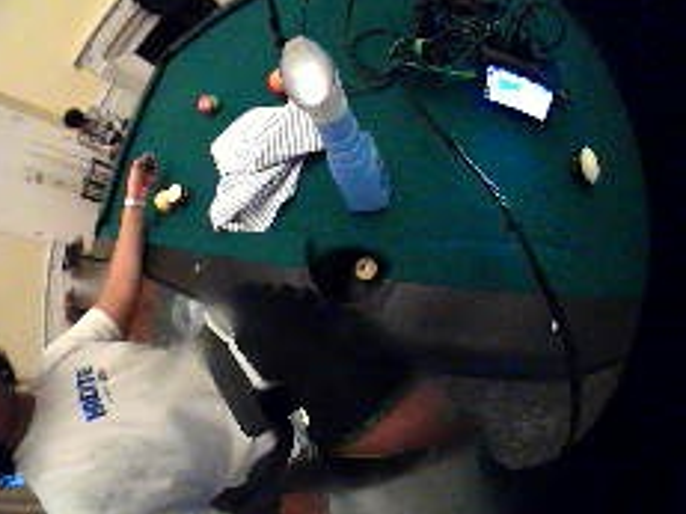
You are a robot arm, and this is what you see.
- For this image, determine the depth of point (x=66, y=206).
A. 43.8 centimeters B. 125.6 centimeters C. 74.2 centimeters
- B. 125.6 centimeters
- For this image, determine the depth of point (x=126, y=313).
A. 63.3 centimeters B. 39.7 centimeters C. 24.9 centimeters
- B. 39.7 centimeters
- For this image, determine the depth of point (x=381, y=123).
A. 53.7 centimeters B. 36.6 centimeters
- B. 36.6 centimeters
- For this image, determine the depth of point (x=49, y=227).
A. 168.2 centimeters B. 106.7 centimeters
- B. 106.7 centimeters
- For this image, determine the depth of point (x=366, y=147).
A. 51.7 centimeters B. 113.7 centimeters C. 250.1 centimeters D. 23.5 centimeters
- D. 23.5 centimeters
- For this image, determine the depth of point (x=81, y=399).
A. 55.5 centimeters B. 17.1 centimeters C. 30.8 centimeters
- B. 17.1 centimeters
